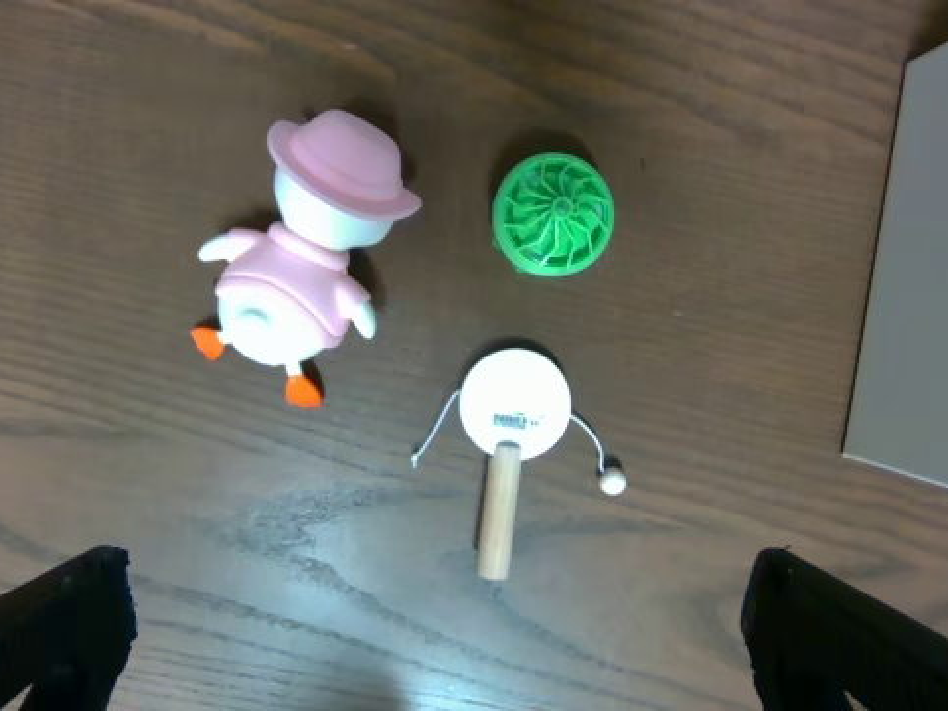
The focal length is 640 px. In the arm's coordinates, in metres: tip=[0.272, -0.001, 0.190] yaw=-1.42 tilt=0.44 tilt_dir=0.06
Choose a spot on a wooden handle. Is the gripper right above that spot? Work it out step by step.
Wooden handle: at (506, 463)
Spot straight below the gripper: (409, 422)
Gap right in the image ≈ 0.043 m
Gap up in the image ≈ -0.017 m
Image right, in the arm's axes = (cos(yaw), sin(yaw)) = (cos(-1.42), sin(-1.42)) = (0.150, -0.989)
Image up, in the arm's axes = (-sin(yaw), cos(yaw)) = (0.989, 0.150)
Move = gap right * image right + gap up * image up = 0.043 * (0.150, -0.989) + (-0.017) * (0.989, 0.150) = (-0.010, -0.045) m
Target = tip + move = (0.272, -0.001) + (-0.010, -0.045) = (0.262, -0.046) m
Length of the move = sqrt((-0.010)^2 + (-0.045)^2) = 0.046 m
Lined up (within 0.02 m)? 0.046 >= 0.02, so no
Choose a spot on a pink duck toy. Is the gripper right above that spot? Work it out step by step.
Pink duck toy: at (291, 297)
Spot straight below the gripper: (409, 422)
Gap right in the image ≈ -0.045 m
Gap up in the image ≈ 0.053 m
Image right, in the arm's axes = (cos(yaw), sin(yaw)) = (cos(-1.42), sin(-1.42)) = (0.150, -0.989)
Image up, in the arm's axes = (-sin(yaw), cos(yaw)) = (0.989, 0.150)
Move = gap right * image right + gap up * image up = -0.045 * (0.150, -0.989) + 0.053 * (0.989, 0.150) = (0.046, 0.052) m
Target = tip + move = (0.272, -0.001) + (0.046, 0.052) = (0.318, 0.051) m
Length of the move = sqrt(0.046^2 + 0.052^2) = 0.069 m
Lined up (within 0.02 m)? 0.069 >= 0.02, so no
